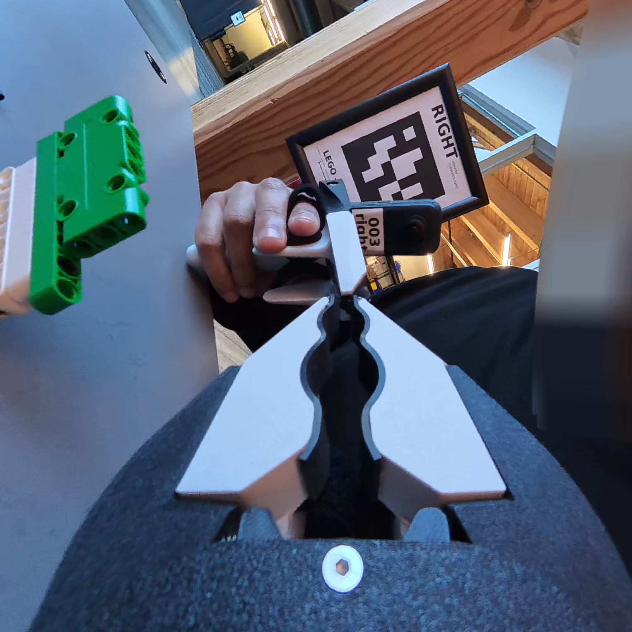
the spot at pixel (481, 462) observed depth ... 0.06 meters
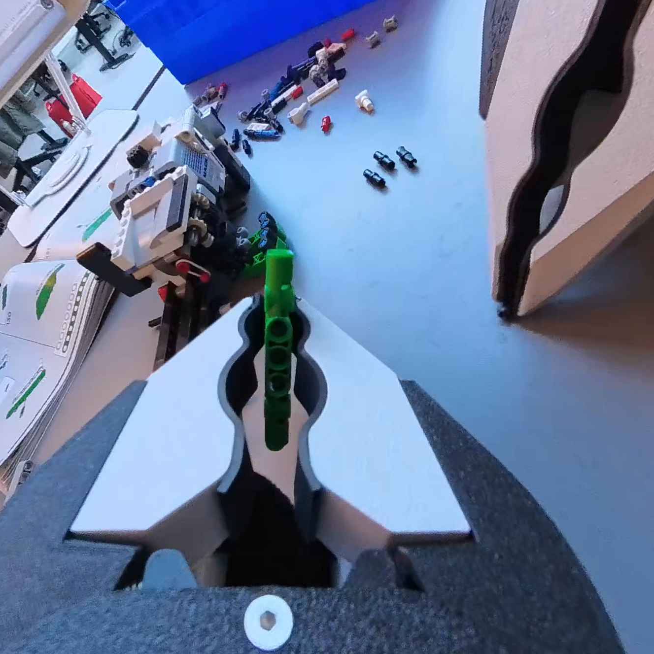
the spot at pixel (30, 180) observed depth ... 3.19 meters
